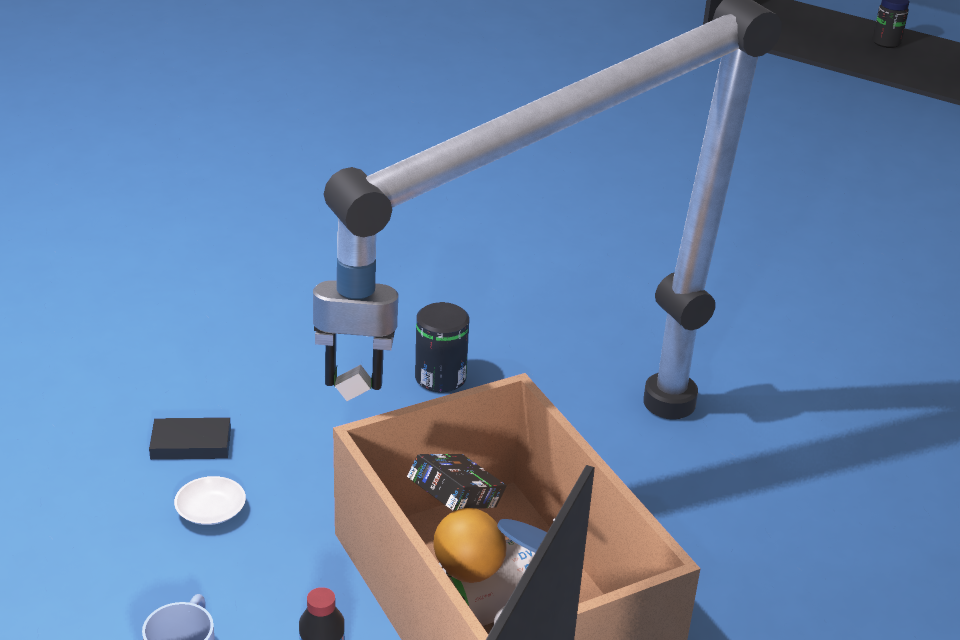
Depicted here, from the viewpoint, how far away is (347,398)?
1710 millimetres

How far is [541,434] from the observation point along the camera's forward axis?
1.756 metres

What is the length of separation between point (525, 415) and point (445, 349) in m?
0.231

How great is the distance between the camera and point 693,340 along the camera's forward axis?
194.3 cm

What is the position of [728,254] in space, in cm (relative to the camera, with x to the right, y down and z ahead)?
(41.2, -10.9, 236.5)

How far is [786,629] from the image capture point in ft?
5.500

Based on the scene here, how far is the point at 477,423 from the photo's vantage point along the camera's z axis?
1774 millimetres

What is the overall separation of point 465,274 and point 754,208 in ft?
1.845

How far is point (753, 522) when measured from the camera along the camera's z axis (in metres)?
1.827

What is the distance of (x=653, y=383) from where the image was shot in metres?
2.003

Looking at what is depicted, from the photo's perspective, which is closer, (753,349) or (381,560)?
(381,560)

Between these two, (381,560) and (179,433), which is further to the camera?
(179,433)

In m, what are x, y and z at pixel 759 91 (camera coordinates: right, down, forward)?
(0.567, -0.463, 2.890)

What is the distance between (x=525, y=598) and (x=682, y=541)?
713 mm

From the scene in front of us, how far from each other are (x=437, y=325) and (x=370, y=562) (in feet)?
1.343

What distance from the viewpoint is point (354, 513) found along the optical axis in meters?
1.682
